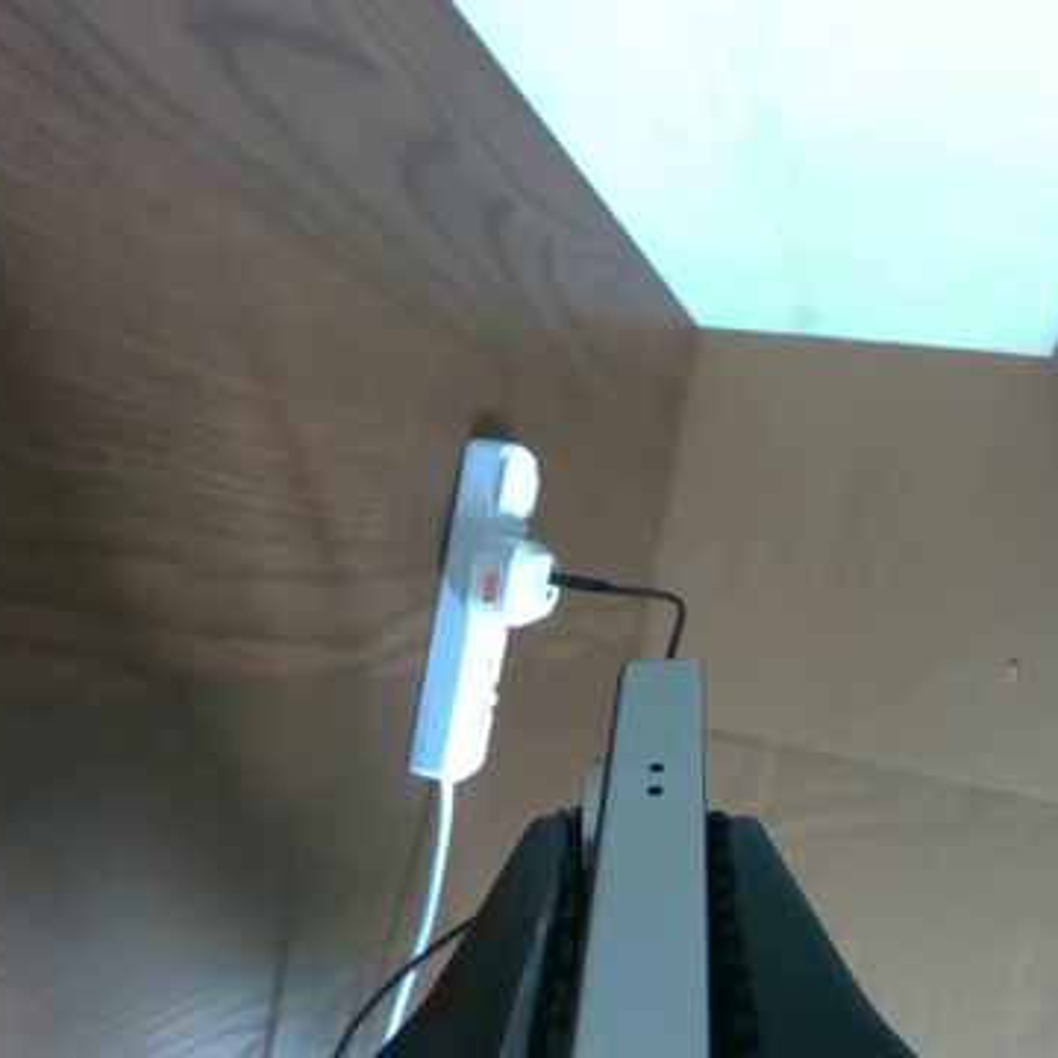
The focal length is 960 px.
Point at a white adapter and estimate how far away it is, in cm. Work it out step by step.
Position in the image: (498, 598)
Edges: (467, 778), (522, 448)
Size in the image = √((522 − 467)² + (778 − 448)²) = 335 px
Physical size ≈ 21.0 cm
Distance from the camera = focal length × physical size ÷ size in the image = 960 × 21.0 ÷ 335 = 60.2 cm
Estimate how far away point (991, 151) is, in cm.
56.1
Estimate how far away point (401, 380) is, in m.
0.509
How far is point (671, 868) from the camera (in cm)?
8.0
